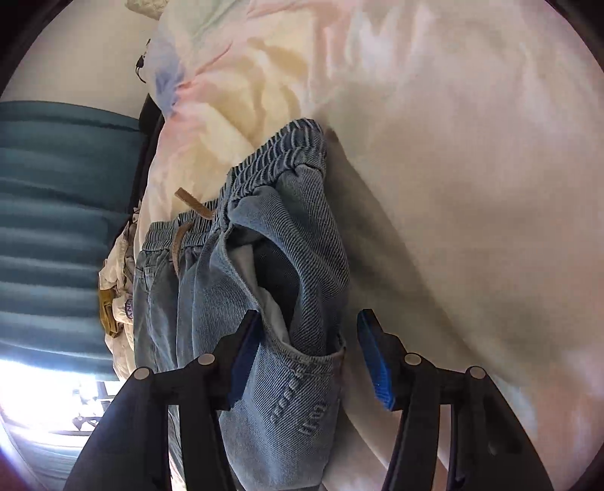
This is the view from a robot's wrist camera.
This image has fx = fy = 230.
Question: Answer this for the image: the spot at 134,196 closer to the camera than the bed cover at 453,151?
Answer: no

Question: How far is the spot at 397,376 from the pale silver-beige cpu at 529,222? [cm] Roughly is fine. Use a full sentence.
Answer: I can't find the pale silver-beige cpu in this picture.

